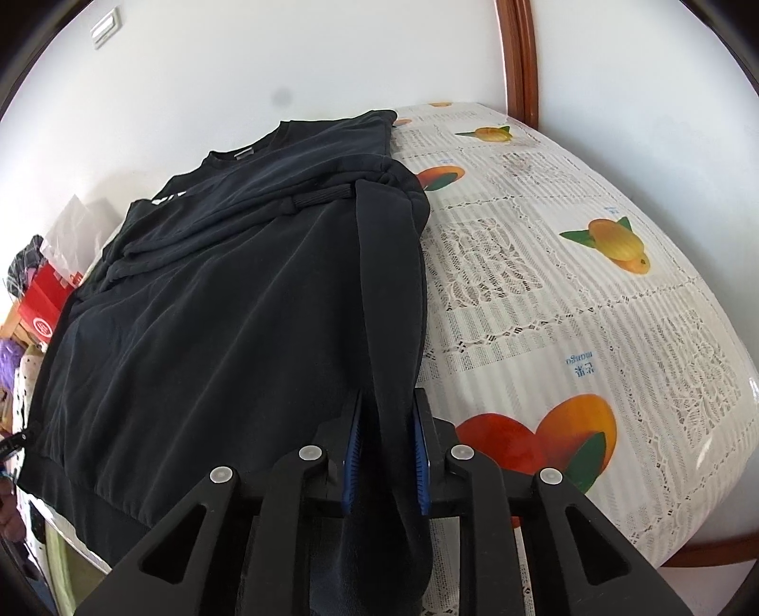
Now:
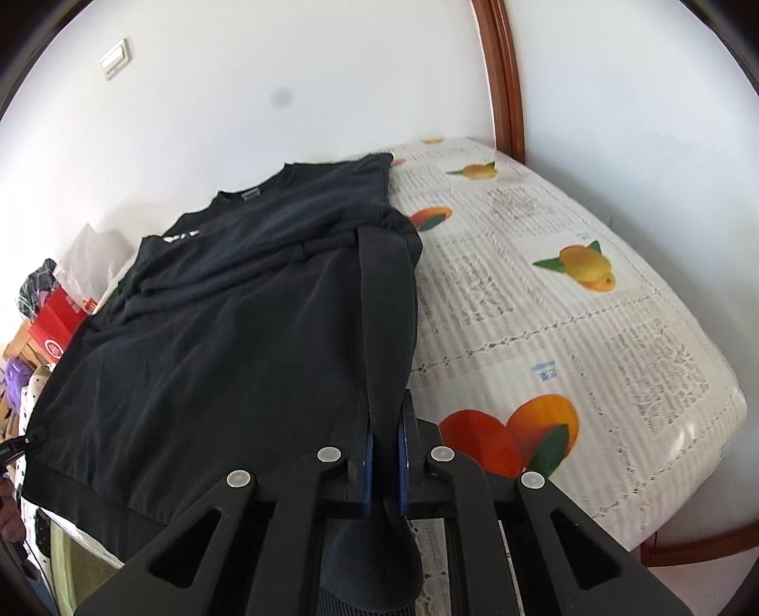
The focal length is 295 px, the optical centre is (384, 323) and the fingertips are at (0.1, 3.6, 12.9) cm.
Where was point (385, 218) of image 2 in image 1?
[386, 171]
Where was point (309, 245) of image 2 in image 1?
[299, 198]
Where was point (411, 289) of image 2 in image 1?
[417, 254]
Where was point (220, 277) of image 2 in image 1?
[202, 236]
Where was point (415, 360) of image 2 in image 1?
[425, 343]
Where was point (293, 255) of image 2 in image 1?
[281, 209]
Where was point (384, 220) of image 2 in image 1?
[385, 174]
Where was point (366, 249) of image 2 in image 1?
[362, 206]
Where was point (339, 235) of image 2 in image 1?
[334, 187]
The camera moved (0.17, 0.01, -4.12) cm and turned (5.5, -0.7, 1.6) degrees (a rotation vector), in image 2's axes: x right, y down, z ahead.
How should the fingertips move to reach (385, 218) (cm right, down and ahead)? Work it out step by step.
Same point in image 1: (386, 171)
Lens distortion: too large to triangulate
Depth ≈ 26.3 cm
Right of the camera ≈ 0.1 cm
Down from the camera ≈ -9.8 cm
From the fingertips = (right, down, depth) − fingertips = (0.1, -9.8, 26.3) − (0.1, 3.6, 12.9) = (0.0, -13.4, 13.4) cm
Is that point where the fingertips would close? no
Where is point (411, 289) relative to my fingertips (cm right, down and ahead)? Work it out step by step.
Same point in image 1: (417, 254)
Lens distortion: too large to triangulate
Depth ≈ 18.3 cm
Right of the camera = (x − centre x) × depth ÷ focal length = (411 − 384) × 18.3 ÷ 295 = 1.7 cm
Down from the camera = (y − centre y) × depth ÷ focal length = (289 − 323) × 18.3 ÷ 295 = -2.1 cm
From the fingertips = (right, down, depth) − fingertips = (1.7, -2.1, 18.3) − (0.1, 3.6, 12.9) = (1.6, -5.7, 5.4) cm
Is that point where the fingertips would close? no
